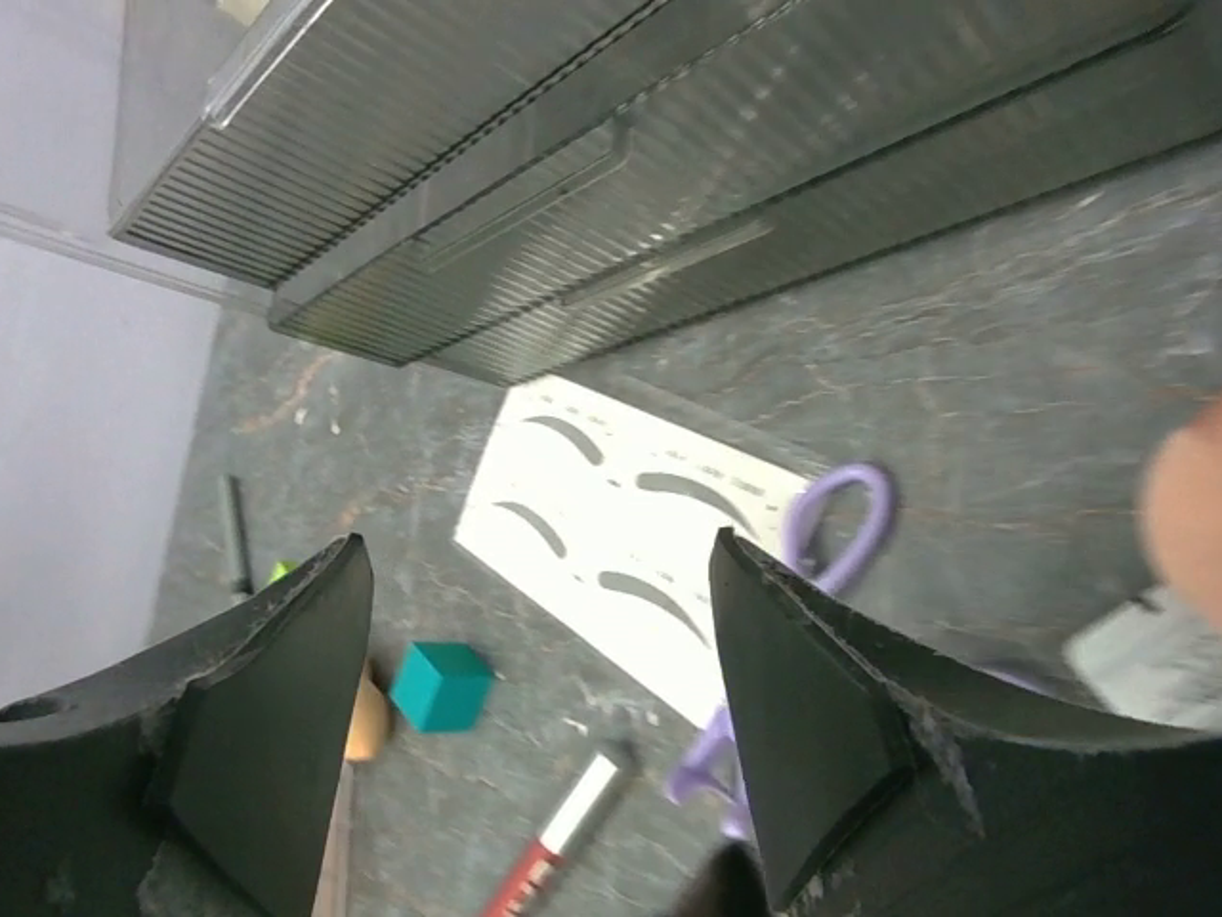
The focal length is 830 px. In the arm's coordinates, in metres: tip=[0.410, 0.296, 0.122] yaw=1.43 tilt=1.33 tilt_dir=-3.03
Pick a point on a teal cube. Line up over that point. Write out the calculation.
Teal cube: pixel (442, 682)
Where the gripper would land: (833, 617)
Offset right in the image ≈ -0.145 m
Offset up in the image ≈ -0.010 m
Image right, in the arm's axes = (cos(yaw), sin(yaw)) = (cos(1.43), sin(1.43)) = (0.140, 0.990)
Image up, in the arm's axes = (-sin(yaw), cos(yaw)) = (-0.990, 0.140)
Move = offset right × image right + offset up × image up = -0.145 × (0.140, 0.990) + (-0.010) × (-0.990, 0.140) = (-0.010, -0.145) m
New position = tip + move = (0.410, 0.296) + (-0.010, -0.145) = (0.400, 0.151) m
Length of the move = √((-0.010)² + (-0.145)²) = 0.145 m
Lined up to begin with (within 0.02 m)? 0.145 ≥ 0.02, so no
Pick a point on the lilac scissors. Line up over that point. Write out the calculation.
Lilac scissors: pixel (711, 755)
Where the gripper would land: (833, 617)
Offset right in the image ≈ -0.042 m
Offset up in the image ≈ -0.035 m
Image right, in the arm's axes = (cos(yaw), sin(yaw)) = (cos(1.43), sin(1.43)) = (0.140, 0.990)
Image up, in the arm's axes = (-sin(yaw), cos(yaw)) = (-0.990, 0.140)
Move = offset right × image right + offset up × image up = -0.042 × (0.140, 0.990) + (-0.035) × (-0.990, 0.140) = (0.029, -0.046) m
New position = tip + move = (0.410, 0.296) + (0.029, -0.046) = (0.439, 0.250) m
Length of the move = √(0.029² + (-0.046)²) = 0.054 m
Lined up to begin with (within 0.02 m)? 0.054 ≥ 0.02, so no
